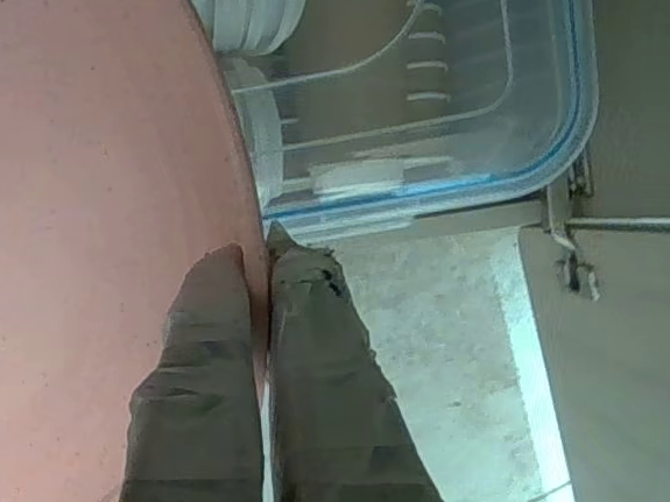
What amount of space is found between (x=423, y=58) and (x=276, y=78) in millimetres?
71

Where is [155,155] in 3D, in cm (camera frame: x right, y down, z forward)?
(-3.7, -1.9, 15.0)

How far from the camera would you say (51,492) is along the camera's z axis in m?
0.181

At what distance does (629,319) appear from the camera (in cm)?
42.2

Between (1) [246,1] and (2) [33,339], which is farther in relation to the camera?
(1) [246,1]

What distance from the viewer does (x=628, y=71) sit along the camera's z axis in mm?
360

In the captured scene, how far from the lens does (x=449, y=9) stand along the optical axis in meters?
0.393

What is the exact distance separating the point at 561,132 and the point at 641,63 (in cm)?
4.1

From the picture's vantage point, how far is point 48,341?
6.83 inches

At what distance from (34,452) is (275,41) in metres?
0.257

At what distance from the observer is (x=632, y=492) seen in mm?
479

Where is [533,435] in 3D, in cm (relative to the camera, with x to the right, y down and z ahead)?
(16.2, 15.6, 66.3)

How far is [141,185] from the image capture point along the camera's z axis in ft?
0.504

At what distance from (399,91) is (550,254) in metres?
0.202

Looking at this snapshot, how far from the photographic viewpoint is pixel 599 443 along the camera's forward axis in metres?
0.523

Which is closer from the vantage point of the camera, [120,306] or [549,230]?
[120,306]

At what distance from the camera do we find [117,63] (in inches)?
5.69

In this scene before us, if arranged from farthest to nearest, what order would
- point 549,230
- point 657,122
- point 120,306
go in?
point 549,230, point 657,122, point 120,306

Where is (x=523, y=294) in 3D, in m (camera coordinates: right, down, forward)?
(0.152, 0.038, 0.665)

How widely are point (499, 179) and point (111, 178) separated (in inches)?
8.91

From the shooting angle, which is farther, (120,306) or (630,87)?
(630,87)

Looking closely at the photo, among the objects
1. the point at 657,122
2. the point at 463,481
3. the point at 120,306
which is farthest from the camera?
the point at 463,481

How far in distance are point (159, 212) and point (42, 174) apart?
0.030m
